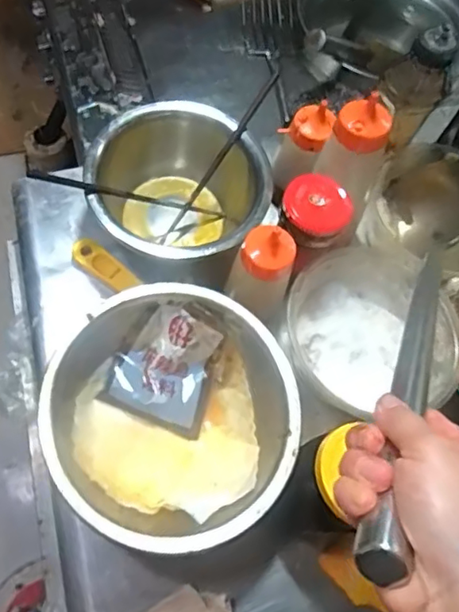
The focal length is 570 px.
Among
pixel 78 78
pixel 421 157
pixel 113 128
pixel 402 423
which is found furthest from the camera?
pixel 78 78

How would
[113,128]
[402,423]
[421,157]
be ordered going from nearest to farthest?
[402,423] < [113,128] < [421,157]

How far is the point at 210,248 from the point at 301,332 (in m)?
0.133

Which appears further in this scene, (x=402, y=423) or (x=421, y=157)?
(x=421, y=157)

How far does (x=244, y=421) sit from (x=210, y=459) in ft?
0.160

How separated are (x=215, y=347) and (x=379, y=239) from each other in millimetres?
224

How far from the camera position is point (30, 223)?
635 millimetres

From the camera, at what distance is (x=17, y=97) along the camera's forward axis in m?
1.725

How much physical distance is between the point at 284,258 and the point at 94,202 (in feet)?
0.648

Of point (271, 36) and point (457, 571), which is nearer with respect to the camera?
point (457, 571)

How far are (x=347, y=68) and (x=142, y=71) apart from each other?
1.084 ft

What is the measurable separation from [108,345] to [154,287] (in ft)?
0.239

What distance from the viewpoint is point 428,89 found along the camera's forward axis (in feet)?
1.853

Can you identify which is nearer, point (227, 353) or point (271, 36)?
point (227, 353)

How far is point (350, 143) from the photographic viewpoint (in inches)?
20.24

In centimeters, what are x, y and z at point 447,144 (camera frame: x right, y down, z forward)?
(25.2, -19.5, 66.5)

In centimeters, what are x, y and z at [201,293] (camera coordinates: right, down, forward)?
(-3.0, -1.8, 55.1)

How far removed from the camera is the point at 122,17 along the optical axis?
2.916 feet

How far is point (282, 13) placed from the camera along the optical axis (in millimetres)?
945

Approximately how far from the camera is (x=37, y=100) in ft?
5.705

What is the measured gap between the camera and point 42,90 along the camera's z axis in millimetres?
1743

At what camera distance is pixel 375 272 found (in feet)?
2.023

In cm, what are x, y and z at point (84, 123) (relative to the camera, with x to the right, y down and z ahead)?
(-21.0, -26.6, 76.5)
